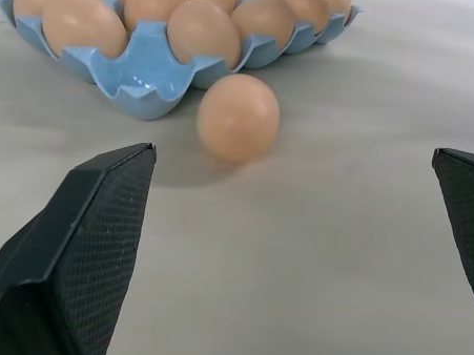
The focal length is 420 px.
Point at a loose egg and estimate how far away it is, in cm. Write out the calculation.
Position in the image: (237, 117)
Edge pixels: (238, 75), (238, 163)
Size in the image = 163 - 75 = 88 px
Actual size ≈ 4.3 cm
Depth = focal length × actual size / size in the image = 420 × 4.3 / 88 = 20.5 cm
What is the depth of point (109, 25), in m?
0.22
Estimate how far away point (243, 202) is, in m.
0.18
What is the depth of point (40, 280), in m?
0.06
